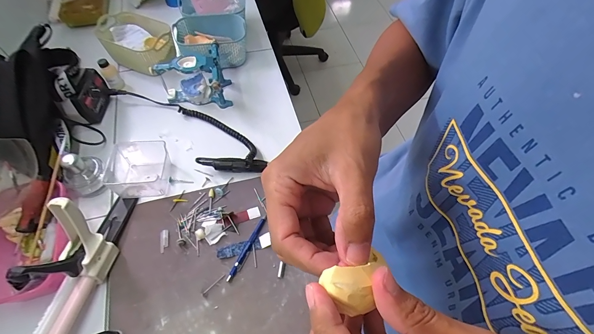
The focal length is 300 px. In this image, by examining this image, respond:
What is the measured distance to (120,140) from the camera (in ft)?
2.132

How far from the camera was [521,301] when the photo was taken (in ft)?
0.553

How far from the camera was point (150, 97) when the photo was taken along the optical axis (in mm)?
700

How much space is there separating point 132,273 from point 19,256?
19.0 cm

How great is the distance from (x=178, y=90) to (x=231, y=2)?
0.280 m

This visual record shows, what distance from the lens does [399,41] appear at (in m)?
0.321

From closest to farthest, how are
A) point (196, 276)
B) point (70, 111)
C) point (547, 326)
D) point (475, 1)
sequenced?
point (547, 326), point (475, 1), point (196, 276), point (70, 111)

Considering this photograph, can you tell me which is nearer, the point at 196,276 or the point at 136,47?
the point at 196,276

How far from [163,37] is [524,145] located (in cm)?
76.8

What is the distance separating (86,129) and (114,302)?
0.392 m

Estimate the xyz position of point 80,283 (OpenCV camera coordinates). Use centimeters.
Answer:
(-33.3, 17.8, 46.1)

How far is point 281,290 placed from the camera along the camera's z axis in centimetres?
49.5

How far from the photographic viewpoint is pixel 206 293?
486mm

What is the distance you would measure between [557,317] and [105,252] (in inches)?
22.05

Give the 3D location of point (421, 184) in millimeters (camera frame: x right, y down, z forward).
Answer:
(112, 16, 271)

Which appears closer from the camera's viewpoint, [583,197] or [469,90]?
[583,197]

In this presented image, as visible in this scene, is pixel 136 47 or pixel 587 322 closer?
pixel 587 322

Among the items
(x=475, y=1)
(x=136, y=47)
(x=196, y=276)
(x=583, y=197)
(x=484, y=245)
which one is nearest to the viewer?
(x=583, y=197)

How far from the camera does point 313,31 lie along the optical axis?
153.9 centimetres

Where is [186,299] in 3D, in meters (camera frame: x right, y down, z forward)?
(-0.178, 0.213, 0.483)

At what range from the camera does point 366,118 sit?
0.201 meters

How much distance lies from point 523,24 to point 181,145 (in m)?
0.610

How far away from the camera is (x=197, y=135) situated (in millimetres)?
657
